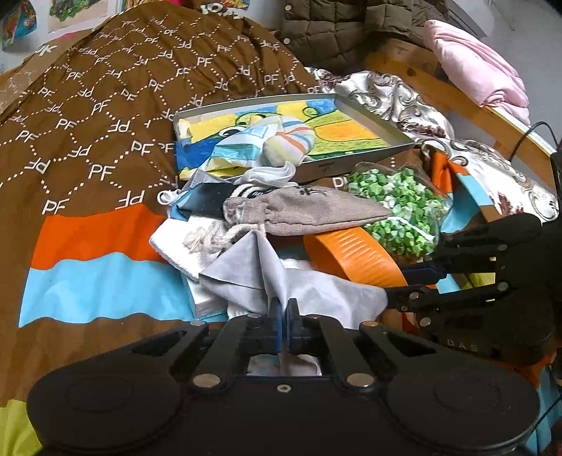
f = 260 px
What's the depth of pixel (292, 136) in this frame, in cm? 30.3 centimeters
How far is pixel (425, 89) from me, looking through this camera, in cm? 51.5 centimeters
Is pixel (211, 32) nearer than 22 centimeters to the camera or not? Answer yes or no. No
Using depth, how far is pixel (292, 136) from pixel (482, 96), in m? 0.465 meters
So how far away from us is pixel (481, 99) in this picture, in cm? 38.5 centimeters
